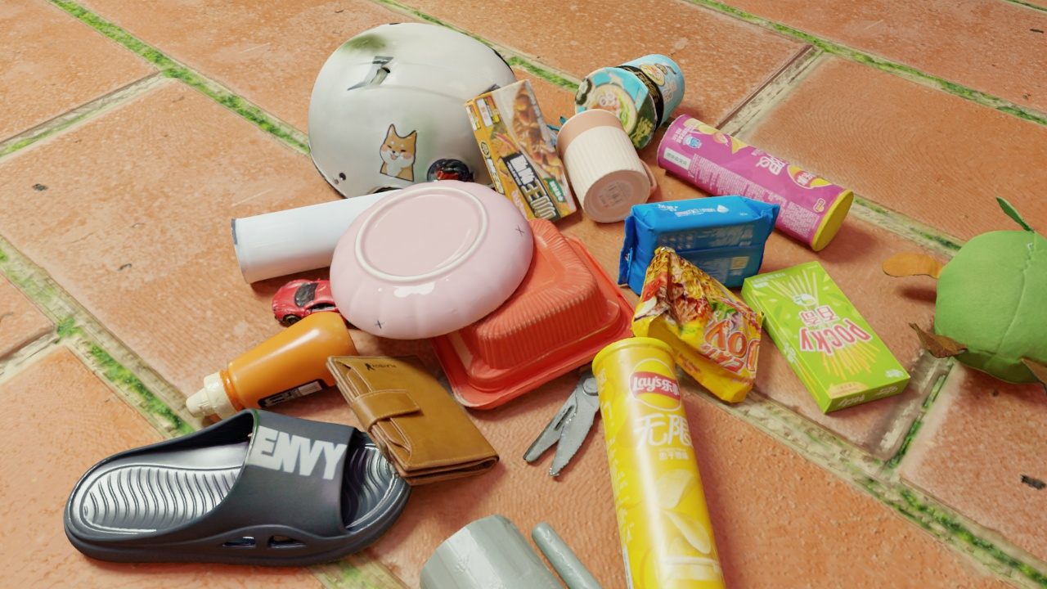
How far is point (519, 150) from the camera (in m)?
0.80
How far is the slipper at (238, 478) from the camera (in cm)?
57.1
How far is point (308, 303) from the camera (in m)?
0.72
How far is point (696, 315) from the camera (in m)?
0.67
